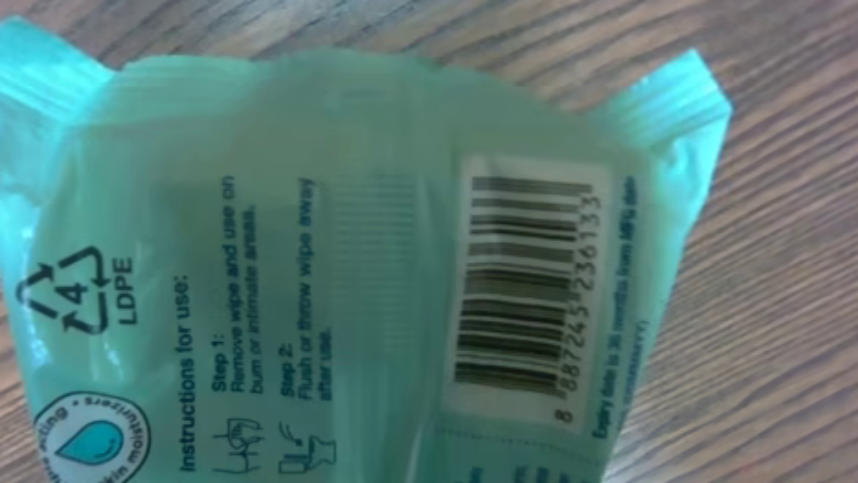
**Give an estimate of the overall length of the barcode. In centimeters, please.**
approx. 2.3 centimeters

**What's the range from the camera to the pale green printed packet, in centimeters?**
approx. 6.1 centimeters

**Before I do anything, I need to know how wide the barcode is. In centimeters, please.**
approx. 1.1 centimeters

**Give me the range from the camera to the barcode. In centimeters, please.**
approx. 6.3 centimeters

